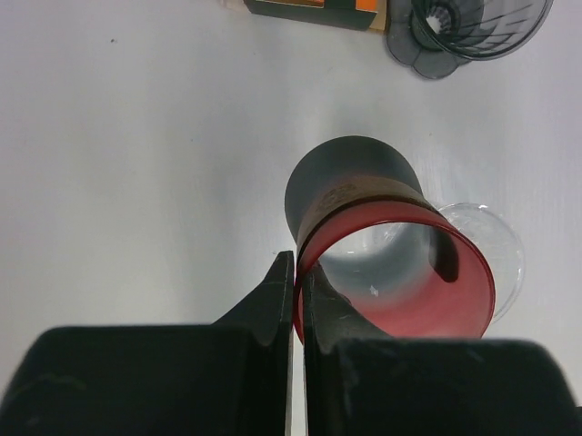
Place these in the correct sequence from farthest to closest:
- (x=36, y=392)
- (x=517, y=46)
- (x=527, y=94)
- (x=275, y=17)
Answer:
1. (x=527, y=94)
2. (x=275, y=17)
3. (x=517, y=46)
4. (x=36, y=392)

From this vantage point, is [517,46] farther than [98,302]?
No

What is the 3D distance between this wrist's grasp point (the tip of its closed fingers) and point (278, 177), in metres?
0.195

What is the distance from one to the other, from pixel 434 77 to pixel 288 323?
1.042ft

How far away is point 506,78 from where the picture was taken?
1.098 ft

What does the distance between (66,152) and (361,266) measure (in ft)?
0.938

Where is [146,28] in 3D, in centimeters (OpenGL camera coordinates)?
(-13.1, 16.8, -31.0)

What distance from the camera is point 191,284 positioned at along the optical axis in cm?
34.4

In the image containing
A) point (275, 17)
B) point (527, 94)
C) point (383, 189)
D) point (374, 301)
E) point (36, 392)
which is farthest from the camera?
point (527, 94)

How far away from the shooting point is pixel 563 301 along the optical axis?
37.1 cm

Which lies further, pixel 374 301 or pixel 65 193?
pixel 65 193

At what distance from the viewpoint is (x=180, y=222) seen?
335 millimetres

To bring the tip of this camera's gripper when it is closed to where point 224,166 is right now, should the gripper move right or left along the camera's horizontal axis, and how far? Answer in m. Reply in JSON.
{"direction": "left", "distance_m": 0.067}

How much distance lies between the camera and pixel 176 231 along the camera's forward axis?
336 mm

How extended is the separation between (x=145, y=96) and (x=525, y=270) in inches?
16.11

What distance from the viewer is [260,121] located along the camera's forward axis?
1.071 ft

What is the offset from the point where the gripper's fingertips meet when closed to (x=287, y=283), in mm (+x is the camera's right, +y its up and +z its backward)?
(-3, 0, 42)

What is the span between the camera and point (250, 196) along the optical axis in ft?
1.100

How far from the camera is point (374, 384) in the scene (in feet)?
0.101

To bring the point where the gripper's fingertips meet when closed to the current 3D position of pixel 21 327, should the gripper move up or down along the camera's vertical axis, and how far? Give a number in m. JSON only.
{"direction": "down", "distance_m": 0.086}

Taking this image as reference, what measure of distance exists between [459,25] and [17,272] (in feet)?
1.521

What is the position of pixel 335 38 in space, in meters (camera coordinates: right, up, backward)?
(0.036, 0.164, -0.321)

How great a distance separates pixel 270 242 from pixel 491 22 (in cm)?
26.4

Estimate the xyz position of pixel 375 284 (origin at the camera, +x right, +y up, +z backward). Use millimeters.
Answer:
(42, -35, -188)

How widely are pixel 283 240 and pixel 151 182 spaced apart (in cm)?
13.4

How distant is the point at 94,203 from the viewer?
32.8 cm

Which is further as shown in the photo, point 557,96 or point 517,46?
point 557,96
